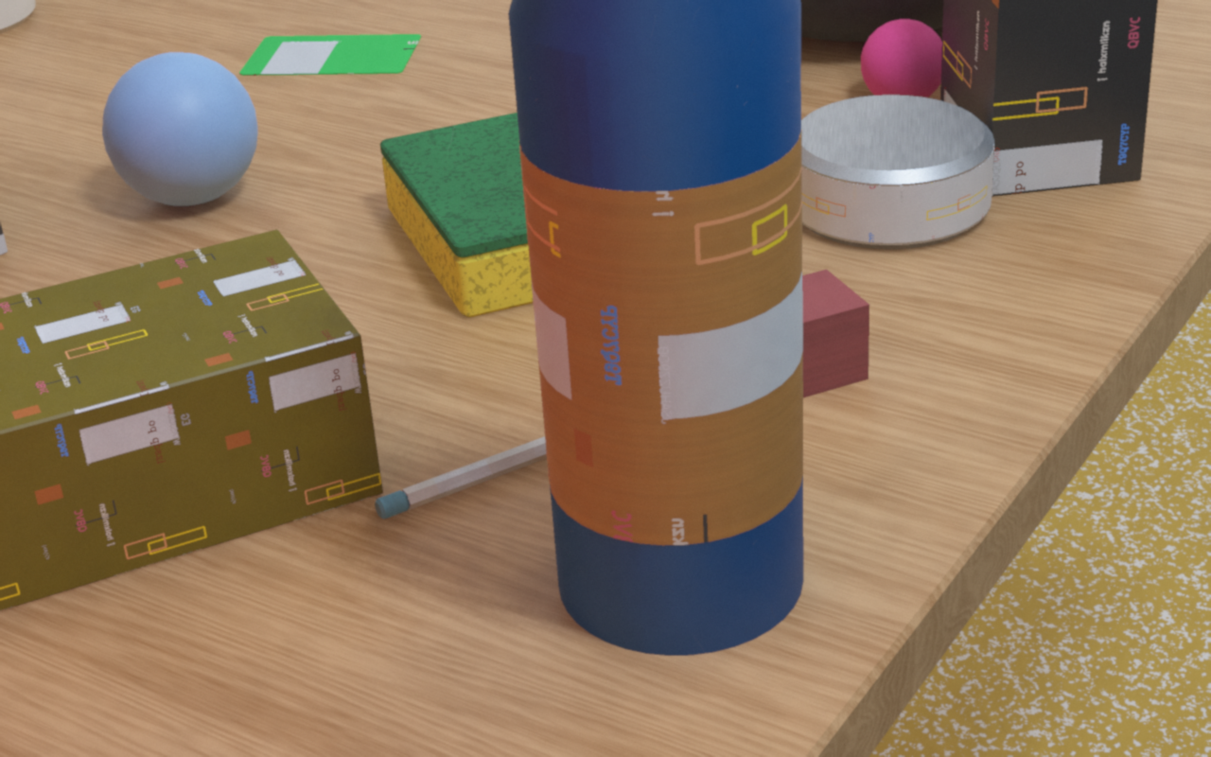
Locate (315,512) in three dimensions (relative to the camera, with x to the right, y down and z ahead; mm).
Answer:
(-96, 44, 631)

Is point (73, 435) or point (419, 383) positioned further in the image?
point (419, 383)

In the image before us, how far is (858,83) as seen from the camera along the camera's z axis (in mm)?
922

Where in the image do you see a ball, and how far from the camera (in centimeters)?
(180, 129), 80.3 centimeters

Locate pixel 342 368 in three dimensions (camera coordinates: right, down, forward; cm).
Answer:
(-8.4, -0.3, 61.0)

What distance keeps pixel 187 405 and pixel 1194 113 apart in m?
0.503

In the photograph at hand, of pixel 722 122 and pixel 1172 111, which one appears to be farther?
pixel 1172 111

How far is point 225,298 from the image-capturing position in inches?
24.92

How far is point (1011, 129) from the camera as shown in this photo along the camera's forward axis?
0.791 meters

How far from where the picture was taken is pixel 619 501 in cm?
53.4

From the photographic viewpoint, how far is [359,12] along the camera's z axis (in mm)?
1049

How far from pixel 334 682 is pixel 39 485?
0.112 m

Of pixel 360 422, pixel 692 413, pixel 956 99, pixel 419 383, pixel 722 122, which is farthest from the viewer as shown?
pixel 956 99

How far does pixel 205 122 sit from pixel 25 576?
273 mm

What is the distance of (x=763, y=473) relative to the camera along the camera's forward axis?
21.10 inches

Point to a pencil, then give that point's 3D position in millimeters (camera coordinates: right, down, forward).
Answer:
(461, 479), at (-48, 34, 635)

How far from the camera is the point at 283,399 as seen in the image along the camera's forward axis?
0.606 meters

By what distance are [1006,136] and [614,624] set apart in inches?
13.13

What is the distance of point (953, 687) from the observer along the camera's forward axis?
147.4cm
